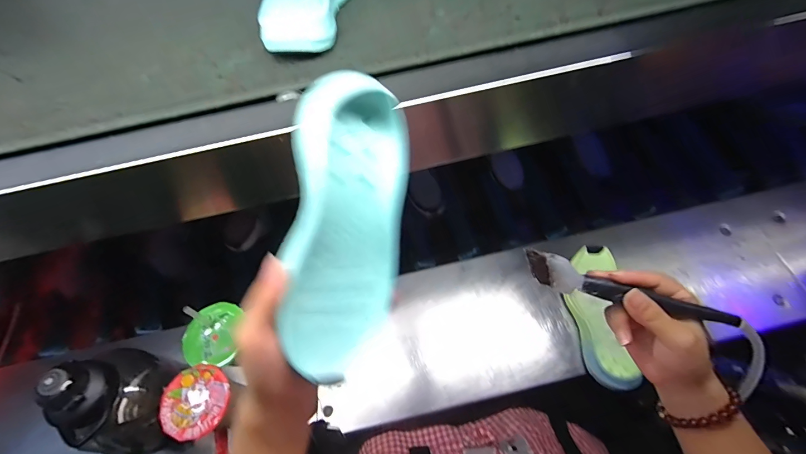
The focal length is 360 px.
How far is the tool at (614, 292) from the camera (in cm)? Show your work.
Opposite edges: (525, 253), (739, 326)
Physical span across the view ≈ 19.3 cm
Span in the image = sqrt((739 - 525)^2 + (326 - 253)^2) = 226 px
Depth = focal length * physical span / span in the image = 360 * 19.3 / 226 = 30.7 cm
